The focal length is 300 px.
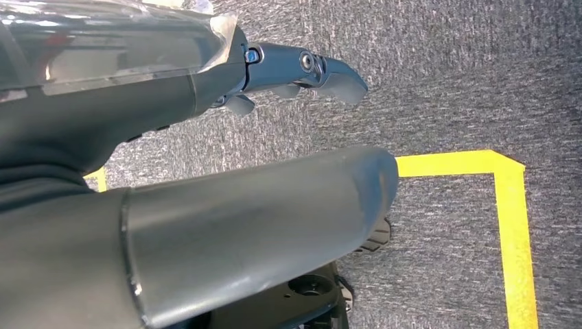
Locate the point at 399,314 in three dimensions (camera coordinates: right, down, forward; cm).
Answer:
(23.2, 32.9, 63.1)

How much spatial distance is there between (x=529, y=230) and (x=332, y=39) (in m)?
0.555

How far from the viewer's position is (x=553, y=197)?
0.551 meters

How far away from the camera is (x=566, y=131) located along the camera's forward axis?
0.545 m

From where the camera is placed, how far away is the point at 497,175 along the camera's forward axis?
576mm

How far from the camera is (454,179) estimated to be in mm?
597

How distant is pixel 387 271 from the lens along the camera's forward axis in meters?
0.638

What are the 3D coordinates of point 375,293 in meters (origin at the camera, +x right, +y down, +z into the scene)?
(0.183, 0.288, 0.644)

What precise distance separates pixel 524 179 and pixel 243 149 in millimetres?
594

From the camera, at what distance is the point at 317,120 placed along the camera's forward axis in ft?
2.216

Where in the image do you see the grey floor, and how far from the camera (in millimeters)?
(447, 82), 600 millimeters

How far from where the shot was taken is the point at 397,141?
2.058 ft

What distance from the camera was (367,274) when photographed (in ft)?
2.127

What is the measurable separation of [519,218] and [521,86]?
0.843 ft

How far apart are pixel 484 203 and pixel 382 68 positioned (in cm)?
34.4
